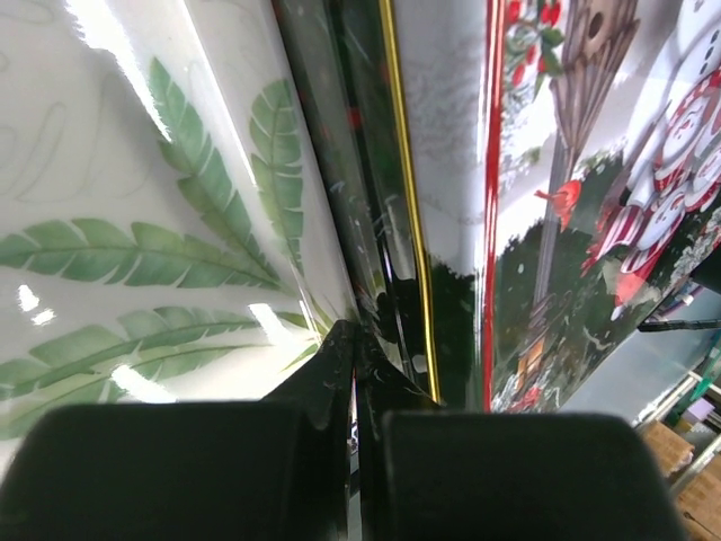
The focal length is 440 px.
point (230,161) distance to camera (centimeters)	11.0
